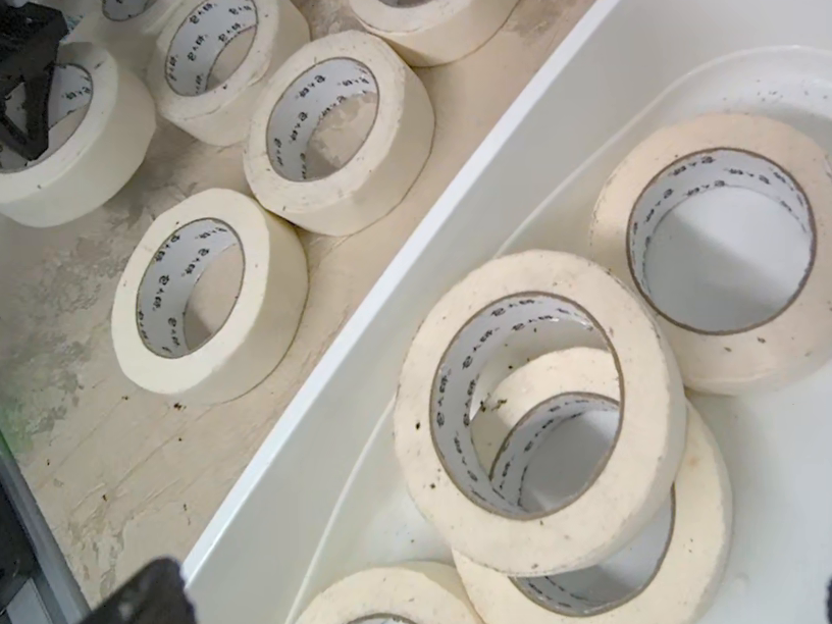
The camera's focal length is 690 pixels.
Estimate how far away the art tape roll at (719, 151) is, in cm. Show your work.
Physical size: about 12.1 cm
Edge pixels: (659, 131), (824, 360)
Size in pixels = sqrt((824 - 659)^2 + (360 - 131)^2) = 282 px
Distance from the camera = focal length * physical size / size in pixels = 690 * 12.1 / 282 = 29.6 cm
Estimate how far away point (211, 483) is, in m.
0.40
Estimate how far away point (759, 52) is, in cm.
35.9
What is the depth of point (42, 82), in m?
0.44
